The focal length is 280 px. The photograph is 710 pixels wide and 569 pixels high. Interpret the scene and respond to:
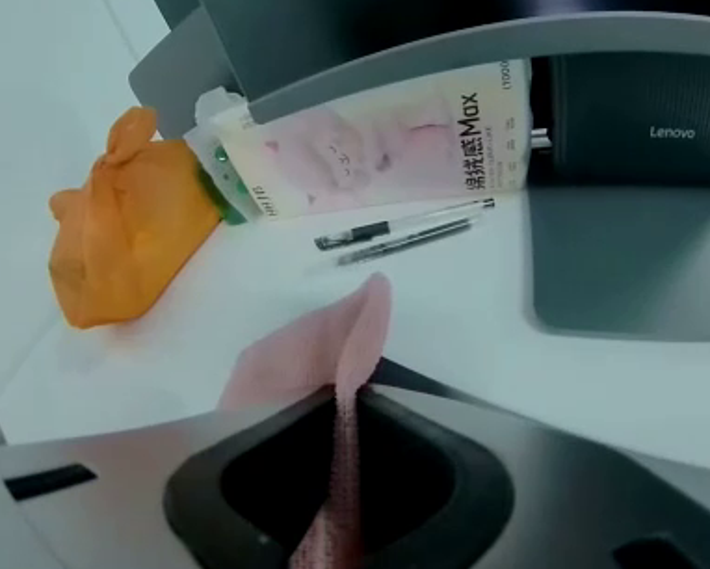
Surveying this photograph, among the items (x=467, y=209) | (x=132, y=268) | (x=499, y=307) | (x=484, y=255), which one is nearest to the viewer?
(x=499, y=307)

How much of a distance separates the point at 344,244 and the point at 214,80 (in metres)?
0.270

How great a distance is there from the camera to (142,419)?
170mm

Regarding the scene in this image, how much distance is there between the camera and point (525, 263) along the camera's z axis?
158 millimetres

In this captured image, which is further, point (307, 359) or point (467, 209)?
point (467, 209)

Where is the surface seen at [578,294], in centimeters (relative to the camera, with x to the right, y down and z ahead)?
(11.4, 0.8, 12.4)

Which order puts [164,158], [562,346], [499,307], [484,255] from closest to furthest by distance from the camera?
[562,346] < [499,307] < [484,255] < [164,158]

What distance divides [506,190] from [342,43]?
164mm

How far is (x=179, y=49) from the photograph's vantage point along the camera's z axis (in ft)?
0.780

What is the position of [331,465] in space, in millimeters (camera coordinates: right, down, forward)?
(-9, 73, 105)

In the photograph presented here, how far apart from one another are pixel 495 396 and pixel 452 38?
0.158 meters

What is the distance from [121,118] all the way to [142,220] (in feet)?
0.378

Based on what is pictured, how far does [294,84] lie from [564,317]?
18.8 cm

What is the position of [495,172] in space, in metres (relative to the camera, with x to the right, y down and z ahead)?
(0.109, -0.084, 0.192)

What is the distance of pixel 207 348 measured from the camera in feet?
0.658

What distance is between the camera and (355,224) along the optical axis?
245 mm

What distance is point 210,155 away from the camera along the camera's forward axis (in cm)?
25.7

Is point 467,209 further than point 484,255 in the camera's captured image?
Yes

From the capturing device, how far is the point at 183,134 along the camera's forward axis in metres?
0.339

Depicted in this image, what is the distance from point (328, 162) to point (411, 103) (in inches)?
3.46

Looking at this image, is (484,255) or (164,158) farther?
(164,158)

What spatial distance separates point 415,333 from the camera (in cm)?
15.5

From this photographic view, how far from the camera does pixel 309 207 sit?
274 millimetres
